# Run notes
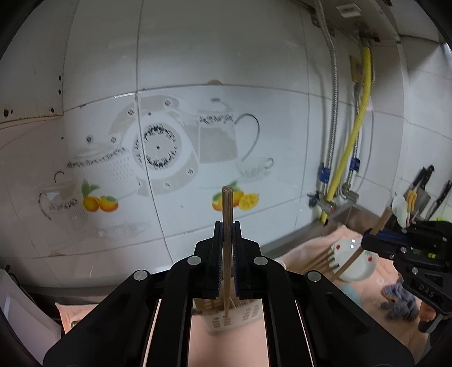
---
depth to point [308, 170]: 388 mm
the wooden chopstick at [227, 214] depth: 110 mm
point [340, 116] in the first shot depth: 375 mm
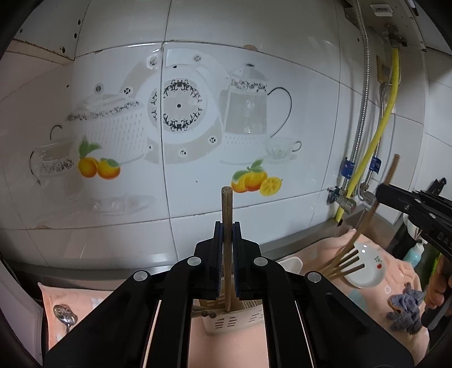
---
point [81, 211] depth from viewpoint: 194 mm
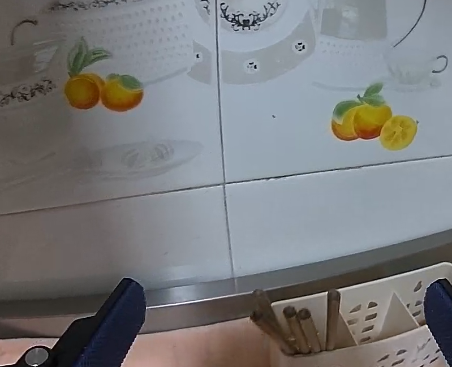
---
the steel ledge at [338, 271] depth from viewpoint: 352 mm
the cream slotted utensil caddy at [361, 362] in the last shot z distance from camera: 244 mm
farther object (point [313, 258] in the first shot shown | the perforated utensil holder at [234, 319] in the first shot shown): Point [313, 258] in the first shot shown
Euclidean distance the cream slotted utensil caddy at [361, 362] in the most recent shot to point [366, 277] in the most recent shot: 129 mm
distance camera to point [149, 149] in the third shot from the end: 233 mm
